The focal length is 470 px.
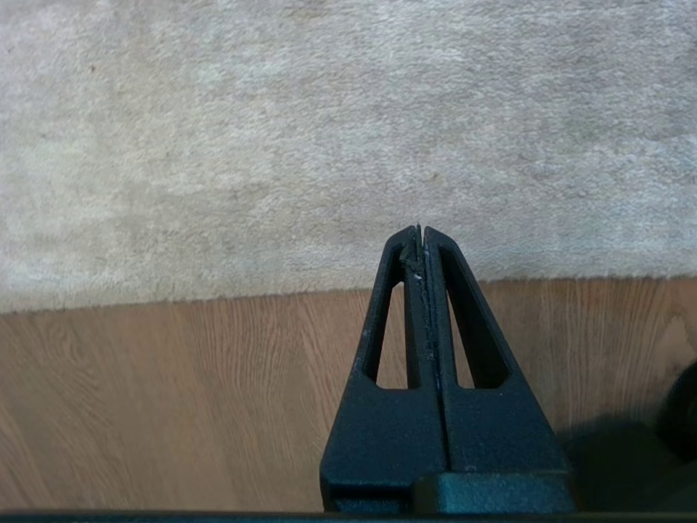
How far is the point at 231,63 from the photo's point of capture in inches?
16.50

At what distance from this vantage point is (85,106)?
1.470 ft

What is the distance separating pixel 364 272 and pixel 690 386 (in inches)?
14.68

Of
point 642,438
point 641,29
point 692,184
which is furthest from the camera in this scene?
point 642,438

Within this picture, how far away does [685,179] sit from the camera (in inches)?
15.87

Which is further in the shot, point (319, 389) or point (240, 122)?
point (319, 389)

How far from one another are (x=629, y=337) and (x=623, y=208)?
156mm

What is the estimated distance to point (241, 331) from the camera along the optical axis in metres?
0.540

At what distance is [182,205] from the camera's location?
0.478m

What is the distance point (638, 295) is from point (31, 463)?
2.629 feet

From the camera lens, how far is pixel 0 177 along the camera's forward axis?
1.604 feet

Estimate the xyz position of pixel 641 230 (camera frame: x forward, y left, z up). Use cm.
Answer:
(42.5, -27.6, 2.9)

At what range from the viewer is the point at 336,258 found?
1.582ft

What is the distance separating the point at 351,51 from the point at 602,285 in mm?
337

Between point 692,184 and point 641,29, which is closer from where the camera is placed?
point 641,29

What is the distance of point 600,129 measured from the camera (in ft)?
1.320

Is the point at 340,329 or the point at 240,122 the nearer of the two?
the point at 240,122

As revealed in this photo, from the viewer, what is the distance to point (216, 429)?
60.0 centimetres

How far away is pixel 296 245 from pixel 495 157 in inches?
8.27

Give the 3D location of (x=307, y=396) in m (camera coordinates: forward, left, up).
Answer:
(0.566, 0.049, -0.162)

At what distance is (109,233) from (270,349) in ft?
0.684

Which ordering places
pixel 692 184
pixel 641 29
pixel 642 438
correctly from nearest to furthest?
pixel 641 29, pixel 692 184, pixel 642 438

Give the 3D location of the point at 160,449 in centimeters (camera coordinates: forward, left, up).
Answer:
(62.3, 24.3, -24.4)
